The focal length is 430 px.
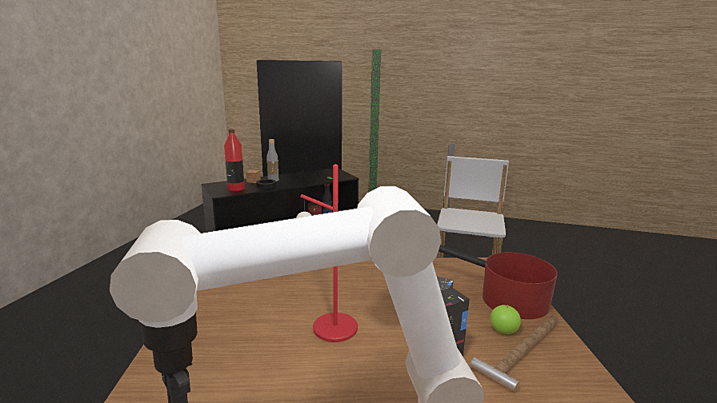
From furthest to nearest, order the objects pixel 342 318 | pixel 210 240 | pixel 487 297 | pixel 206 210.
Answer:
pixel 206 210
pixel 487 297
pixel 342 318
pixel 210 240

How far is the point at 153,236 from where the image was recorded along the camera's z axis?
0.583 meters

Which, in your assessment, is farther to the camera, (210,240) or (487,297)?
(487,297)

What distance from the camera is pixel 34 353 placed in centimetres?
227.4

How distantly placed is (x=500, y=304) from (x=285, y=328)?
2.001ft

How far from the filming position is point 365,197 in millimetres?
681

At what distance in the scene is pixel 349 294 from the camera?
132.6cm

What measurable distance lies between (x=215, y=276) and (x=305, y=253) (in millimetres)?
124

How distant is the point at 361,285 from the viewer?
1383 mm

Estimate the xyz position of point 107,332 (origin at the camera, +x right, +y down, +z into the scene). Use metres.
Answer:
(-1.433, 0.747, 2.460)

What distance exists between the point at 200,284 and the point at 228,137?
170.7 cm

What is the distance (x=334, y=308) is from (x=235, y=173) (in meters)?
1.291

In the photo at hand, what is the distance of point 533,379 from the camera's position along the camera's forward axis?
3.243ft

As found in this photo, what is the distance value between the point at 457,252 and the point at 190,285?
0.927m

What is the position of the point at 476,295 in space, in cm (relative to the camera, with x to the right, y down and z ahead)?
(36.6, 29.1, 133.4)

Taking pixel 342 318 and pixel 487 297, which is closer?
pixel 342 318

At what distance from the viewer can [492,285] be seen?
49.04 inches

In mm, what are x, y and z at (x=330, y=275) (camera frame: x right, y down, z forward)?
(-92, 247, 1440)

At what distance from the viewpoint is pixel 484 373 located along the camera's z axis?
3.233 feet

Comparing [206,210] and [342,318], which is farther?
[206,210]

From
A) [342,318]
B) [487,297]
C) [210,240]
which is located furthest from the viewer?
[487,297]

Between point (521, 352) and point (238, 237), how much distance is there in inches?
31.02

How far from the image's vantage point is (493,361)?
1.046m
